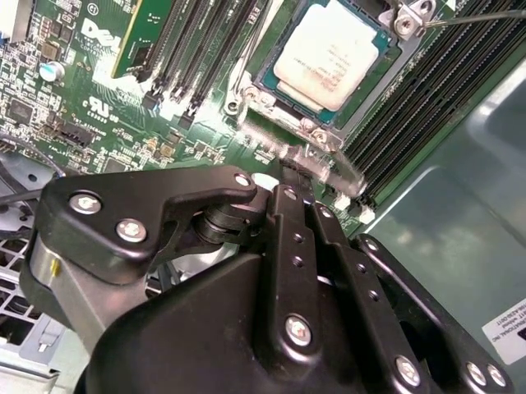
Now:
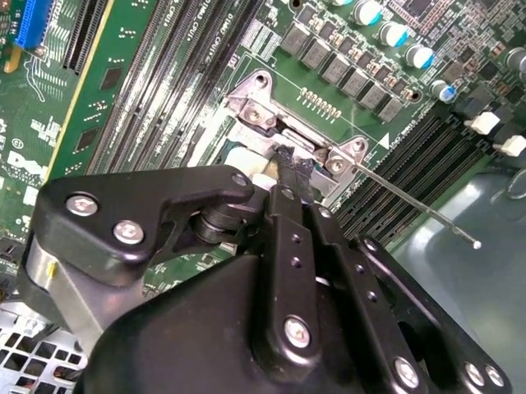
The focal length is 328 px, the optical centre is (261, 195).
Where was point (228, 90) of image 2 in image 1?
out of view
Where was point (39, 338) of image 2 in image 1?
hidden
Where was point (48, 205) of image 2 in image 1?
on the gripper
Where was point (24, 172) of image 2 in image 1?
[96, 44]
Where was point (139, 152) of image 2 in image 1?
[212, 14]
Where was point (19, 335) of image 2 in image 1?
hidden
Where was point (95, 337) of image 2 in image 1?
on the gripper
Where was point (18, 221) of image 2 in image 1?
[85, 103]
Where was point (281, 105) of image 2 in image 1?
out of view
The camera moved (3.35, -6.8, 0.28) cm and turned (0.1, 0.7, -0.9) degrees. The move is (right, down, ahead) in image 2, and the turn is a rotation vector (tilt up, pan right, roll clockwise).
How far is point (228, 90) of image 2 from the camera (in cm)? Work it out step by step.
In image 1: out of view, so can't triangulate
Depth by eye ≈ 14.1 cm
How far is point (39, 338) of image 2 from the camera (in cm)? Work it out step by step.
In image 1: hidden, so can't triangulate
Depth by eye ≈ 24.3 cm
